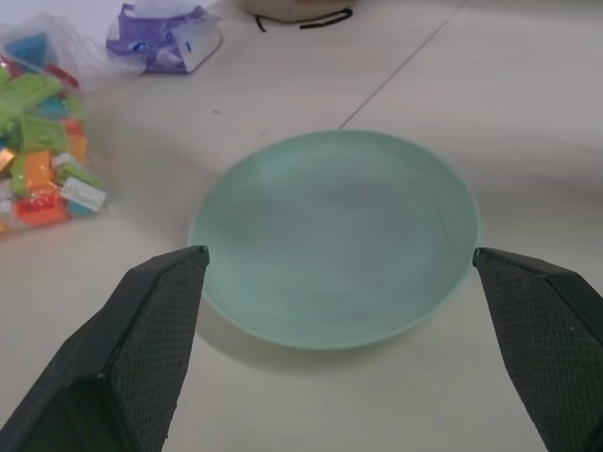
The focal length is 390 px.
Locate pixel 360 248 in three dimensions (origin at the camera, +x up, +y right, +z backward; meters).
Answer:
(-0.016, 0.040, -0.268)

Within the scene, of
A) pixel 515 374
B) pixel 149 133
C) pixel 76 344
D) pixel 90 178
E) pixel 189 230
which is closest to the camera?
pixel 76 344

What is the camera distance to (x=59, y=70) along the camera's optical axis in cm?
40.6

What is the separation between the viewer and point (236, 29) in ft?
1.934

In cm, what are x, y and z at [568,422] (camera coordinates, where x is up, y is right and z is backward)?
(-3.4, 4.7, -6.7)

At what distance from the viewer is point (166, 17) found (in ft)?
1.710

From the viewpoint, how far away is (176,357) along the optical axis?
0.260 ft

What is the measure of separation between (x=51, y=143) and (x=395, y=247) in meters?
0.303

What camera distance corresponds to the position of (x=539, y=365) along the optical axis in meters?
0.075

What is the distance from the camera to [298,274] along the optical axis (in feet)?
0.851

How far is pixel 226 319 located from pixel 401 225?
13.7cm

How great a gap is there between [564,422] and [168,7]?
0.616 metres

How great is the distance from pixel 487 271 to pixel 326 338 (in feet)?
0.442

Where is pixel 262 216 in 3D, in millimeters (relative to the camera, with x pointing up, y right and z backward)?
(8, -30, -302)

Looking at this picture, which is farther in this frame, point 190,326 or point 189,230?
point 189,230

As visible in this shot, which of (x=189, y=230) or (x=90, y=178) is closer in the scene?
(x=189, y=230)

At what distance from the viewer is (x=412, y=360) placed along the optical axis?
0.210 m

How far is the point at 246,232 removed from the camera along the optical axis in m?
0.292

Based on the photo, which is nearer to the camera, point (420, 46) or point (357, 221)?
point (357, 221)

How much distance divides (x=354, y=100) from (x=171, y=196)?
8.26 inches

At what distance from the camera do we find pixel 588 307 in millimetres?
67

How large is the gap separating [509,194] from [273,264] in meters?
0.182

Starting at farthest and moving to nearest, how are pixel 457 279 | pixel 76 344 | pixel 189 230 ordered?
pixel 189 230
pixel 457 279
pixel 76 344
